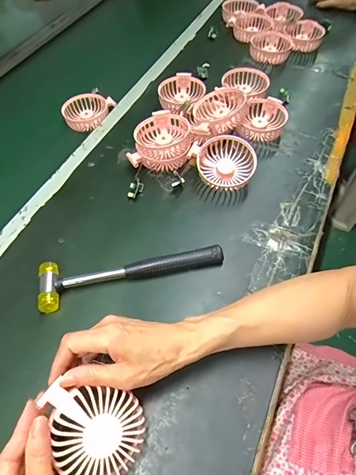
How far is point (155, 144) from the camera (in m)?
0.536
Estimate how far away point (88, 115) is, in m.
0.663
